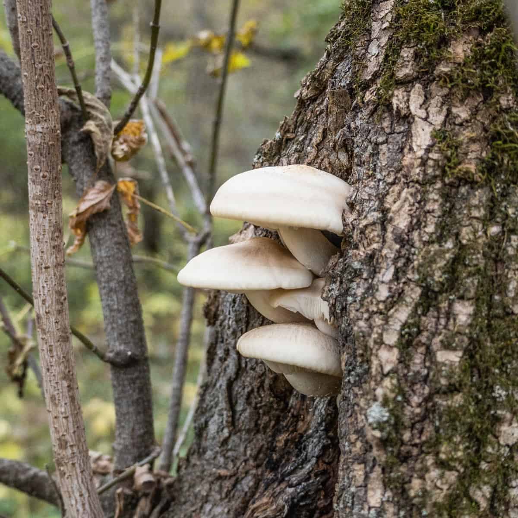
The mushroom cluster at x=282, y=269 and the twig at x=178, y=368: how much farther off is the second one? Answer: 227 mm
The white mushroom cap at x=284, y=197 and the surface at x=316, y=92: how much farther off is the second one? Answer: 80 mm
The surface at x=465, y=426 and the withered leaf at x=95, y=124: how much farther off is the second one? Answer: 165 mm
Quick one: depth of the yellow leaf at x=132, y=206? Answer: 670 mm
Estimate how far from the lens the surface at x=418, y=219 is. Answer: 475 mm
